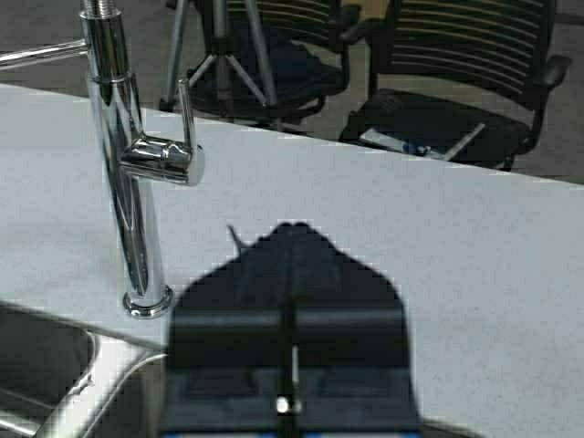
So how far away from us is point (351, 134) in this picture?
Approx. 159.9 cm.
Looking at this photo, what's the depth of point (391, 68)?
Approx. 192.5 cm.
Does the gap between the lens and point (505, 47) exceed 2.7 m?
No.
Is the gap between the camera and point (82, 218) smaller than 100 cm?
Yes.
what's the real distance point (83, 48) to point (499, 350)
Approx. 46.7 cm.
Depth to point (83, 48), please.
Approx. 46.8 cm.
